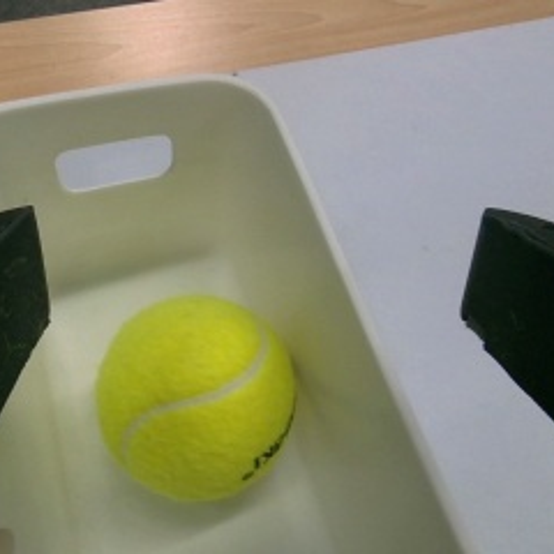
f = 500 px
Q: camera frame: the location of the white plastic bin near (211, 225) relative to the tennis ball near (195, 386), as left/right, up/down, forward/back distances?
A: Right by 0.3 cm / up by 5.4 cm / forward by 6.6 cm.
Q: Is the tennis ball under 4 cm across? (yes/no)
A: No.
